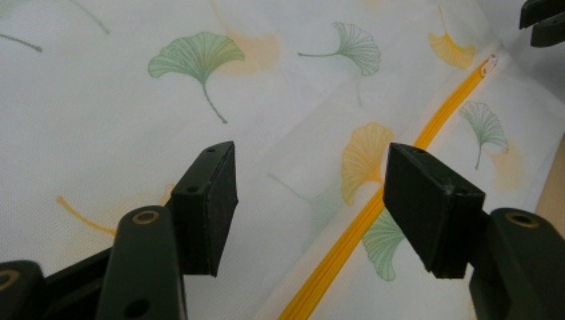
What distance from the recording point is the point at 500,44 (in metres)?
0.274

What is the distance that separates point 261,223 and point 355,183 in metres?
0.065

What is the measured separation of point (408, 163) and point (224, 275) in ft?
0.340

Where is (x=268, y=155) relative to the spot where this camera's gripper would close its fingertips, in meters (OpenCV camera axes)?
(-0.018, -0.005, 0.057)

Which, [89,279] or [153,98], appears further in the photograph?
[153,98]

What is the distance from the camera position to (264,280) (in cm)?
14.9

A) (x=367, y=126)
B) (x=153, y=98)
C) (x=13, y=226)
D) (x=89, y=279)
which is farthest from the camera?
(x=367, y=126)

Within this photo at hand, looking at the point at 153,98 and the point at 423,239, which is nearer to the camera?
the point at 423,239

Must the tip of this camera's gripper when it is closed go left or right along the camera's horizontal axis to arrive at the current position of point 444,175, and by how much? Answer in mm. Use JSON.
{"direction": "right", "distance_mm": 35}

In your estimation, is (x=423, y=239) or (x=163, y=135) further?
(x=163, y=135)

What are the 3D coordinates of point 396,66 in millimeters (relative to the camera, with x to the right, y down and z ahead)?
(87, -72, 220)

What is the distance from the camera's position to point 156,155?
150 millimetres

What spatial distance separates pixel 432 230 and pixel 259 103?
0.410 feet

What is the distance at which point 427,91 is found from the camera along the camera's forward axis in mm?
223

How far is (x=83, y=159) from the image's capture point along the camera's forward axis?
13.9 centimetres

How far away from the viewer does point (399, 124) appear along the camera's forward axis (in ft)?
0.674

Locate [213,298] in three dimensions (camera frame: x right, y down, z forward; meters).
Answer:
(-0.033, 0.067, 0.140)

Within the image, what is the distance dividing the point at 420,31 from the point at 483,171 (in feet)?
0.408

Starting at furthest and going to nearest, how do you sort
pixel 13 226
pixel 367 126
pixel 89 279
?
pixel 367 126 → pixel 13 226 → pixel 89 279

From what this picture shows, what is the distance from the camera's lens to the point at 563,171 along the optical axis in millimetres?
250

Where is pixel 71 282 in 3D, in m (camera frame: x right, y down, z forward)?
(-0.045, 0.026, 0.061)

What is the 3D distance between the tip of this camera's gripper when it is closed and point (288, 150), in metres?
0.063

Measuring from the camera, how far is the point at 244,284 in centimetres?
14.5

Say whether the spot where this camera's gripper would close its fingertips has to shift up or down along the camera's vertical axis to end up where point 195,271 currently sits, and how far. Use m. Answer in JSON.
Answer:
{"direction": "down", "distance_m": 0.028}

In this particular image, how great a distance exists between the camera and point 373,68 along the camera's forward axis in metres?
0.213

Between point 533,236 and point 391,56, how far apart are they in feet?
0.621

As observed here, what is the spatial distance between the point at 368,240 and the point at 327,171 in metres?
0.048
